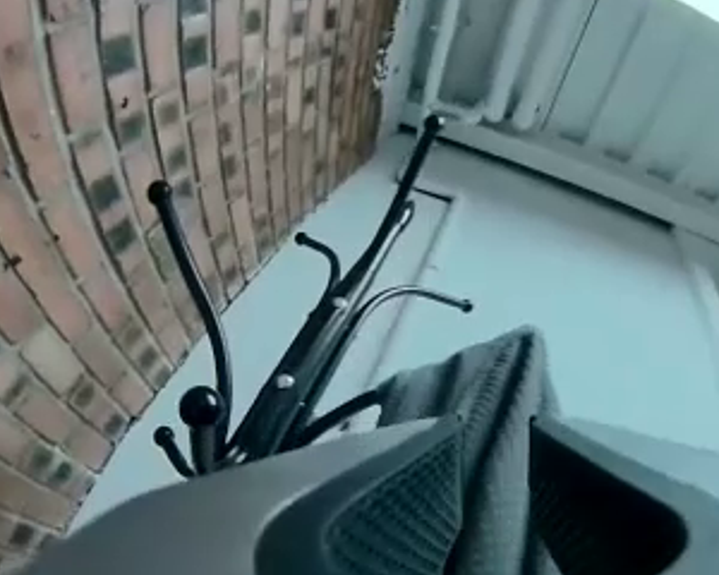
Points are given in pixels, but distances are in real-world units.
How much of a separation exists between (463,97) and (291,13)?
3.399 feet

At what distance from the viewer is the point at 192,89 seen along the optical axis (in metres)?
0.494

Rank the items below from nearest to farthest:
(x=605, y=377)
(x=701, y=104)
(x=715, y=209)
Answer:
(x=605, y=377) → (x=701, y=104) → (x=715, y=209)

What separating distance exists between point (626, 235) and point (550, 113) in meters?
0.624

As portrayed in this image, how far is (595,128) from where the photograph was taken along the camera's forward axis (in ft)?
3.939

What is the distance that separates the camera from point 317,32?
2.179ft

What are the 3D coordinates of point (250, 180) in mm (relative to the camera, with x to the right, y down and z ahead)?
(-221, -203, 726)

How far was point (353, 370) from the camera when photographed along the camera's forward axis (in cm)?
75.1

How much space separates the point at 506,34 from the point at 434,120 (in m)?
0.964

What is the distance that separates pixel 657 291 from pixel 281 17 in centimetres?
125.3

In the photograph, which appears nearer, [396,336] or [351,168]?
[396,336]

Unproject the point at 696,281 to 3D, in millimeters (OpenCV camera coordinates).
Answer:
(1154, 11, 907)

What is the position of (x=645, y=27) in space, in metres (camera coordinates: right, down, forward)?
(0.984, -0.977, 0.841)

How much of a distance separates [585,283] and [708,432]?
531mm

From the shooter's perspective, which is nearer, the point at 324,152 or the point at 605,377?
the point at 605,377

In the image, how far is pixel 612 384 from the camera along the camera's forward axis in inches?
27.45

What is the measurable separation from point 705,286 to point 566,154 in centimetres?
74.7

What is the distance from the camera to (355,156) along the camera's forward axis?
3.741ft

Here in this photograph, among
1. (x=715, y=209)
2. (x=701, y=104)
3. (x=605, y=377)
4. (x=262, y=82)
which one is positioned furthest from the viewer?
(x=715, y=209)

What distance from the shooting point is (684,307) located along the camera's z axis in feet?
2.797

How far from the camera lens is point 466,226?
105.0 cm

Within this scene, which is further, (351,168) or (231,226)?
(351,168)

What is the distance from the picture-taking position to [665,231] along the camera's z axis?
1126 millimetres
